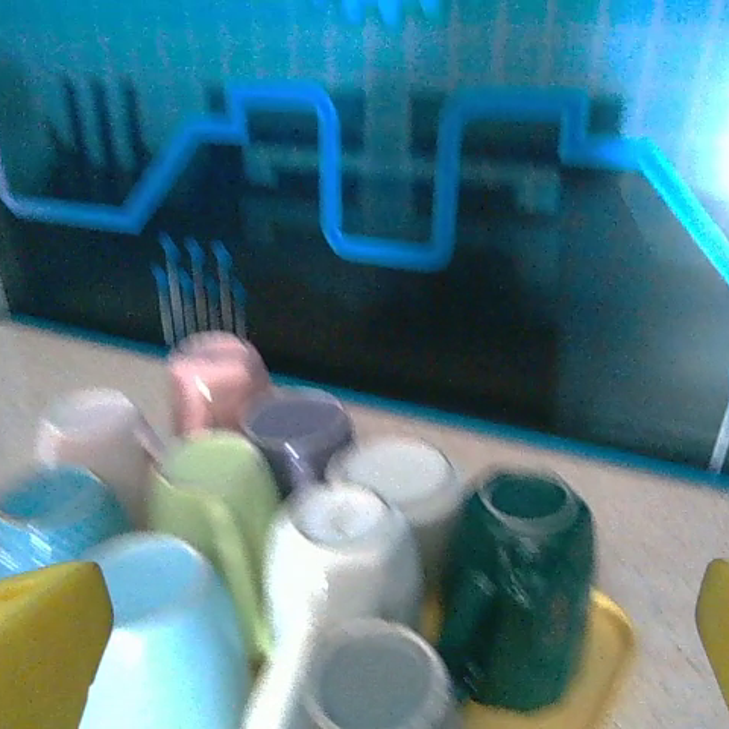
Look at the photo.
Q1. left or right: gripper position relative to the dark green mug @ x=520, y=606 in the image?
A1. Left.

Q2. is the grey mug @ x=368, y=676 left of your jaws? True or false?
A2. True.

Q3. Is 300 mm of forward travel too little to carry the fingertips to the point where they line up with the dark green mug @ x=520, y=606? True or false?
A3. False.

